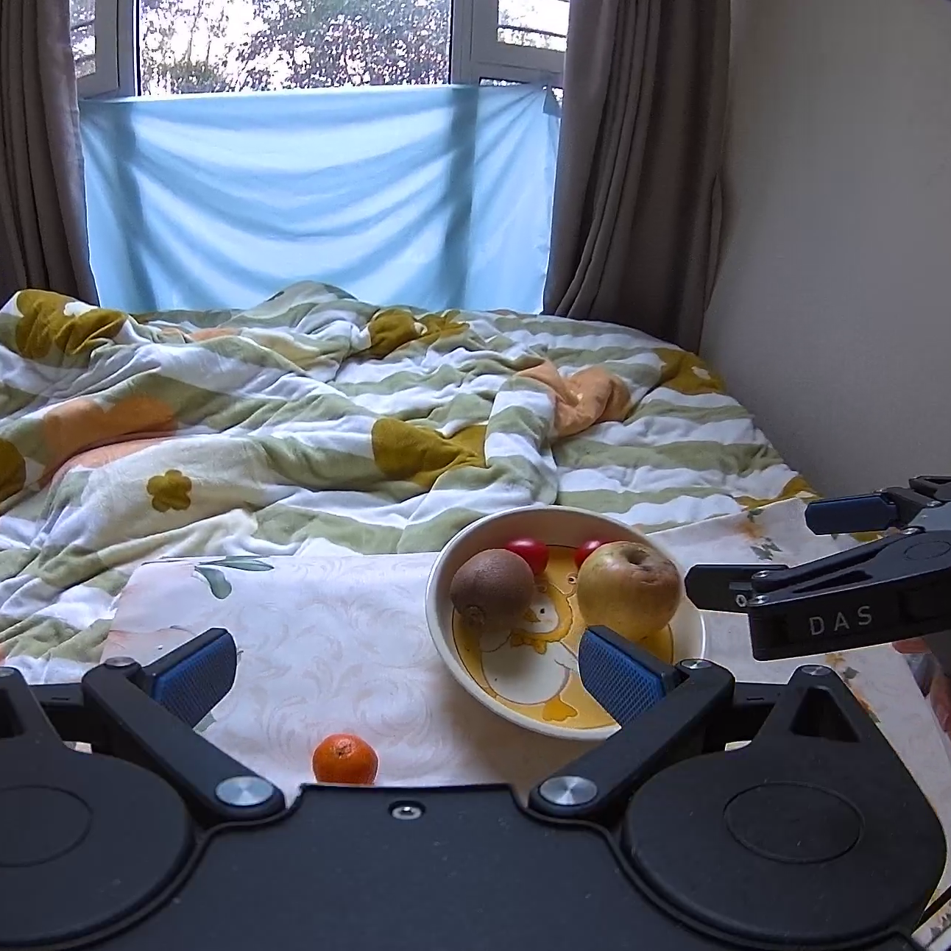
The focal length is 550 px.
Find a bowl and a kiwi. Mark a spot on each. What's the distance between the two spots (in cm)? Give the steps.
Bowl: at (531, 667), depth ≈ 34.3 cm
Kiwi: at (490, 590), depth ≈ 34.9 cm
Gap in the image plane ≈ 5.8 cm
Depth gap = 34.9 - 34.3 = 0.6 cm
Total distance = √(gap in the image plane² + depth gap²) = √(5.8² + 0.6²) = 5.8 cm
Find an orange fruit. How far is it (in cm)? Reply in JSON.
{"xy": [343, 759], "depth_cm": 27.1}
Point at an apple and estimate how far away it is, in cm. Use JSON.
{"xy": [629, 590], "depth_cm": 32.0}
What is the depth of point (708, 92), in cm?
91.3
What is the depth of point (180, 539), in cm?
68.4
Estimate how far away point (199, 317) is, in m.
1.22
